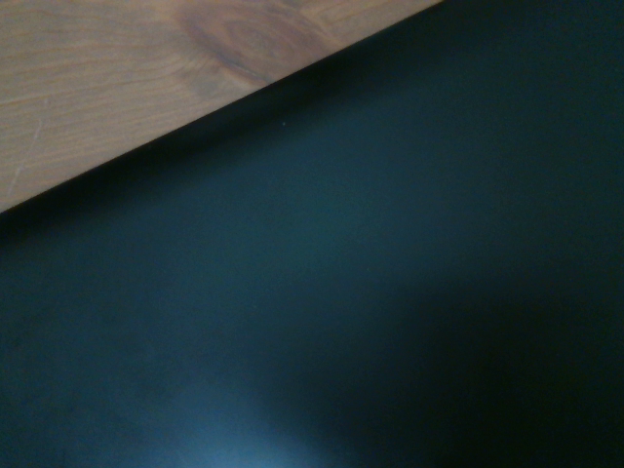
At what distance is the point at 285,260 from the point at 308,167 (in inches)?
1.32

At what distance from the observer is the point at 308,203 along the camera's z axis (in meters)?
0.205

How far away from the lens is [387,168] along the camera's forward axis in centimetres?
20.6

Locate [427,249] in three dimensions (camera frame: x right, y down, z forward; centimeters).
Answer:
(4.0, 0.7, 20.6)

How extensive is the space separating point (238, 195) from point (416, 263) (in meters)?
0.066

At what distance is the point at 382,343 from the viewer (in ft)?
0.670

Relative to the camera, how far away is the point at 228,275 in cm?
20.2

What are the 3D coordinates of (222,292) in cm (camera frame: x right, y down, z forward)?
(-3.1, 2.2, 20.2)

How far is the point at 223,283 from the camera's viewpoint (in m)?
0.202

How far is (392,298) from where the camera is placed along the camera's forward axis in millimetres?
205

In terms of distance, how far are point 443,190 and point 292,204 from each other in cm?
5.3

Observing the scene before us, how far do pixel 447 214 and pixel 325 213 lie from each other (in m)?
0.043

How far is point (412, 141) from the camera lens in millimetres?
207

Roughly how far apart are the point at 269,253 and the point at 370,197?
0.040 meters

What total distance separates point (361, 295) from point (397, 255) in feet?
0.062

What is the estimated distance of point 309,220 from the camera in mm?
205

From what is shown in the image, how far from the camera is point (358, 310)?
20.4 centimetres

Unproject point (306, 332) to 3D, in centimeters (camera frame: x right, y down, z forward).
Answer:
(-0.2, 3.6, 20.3)
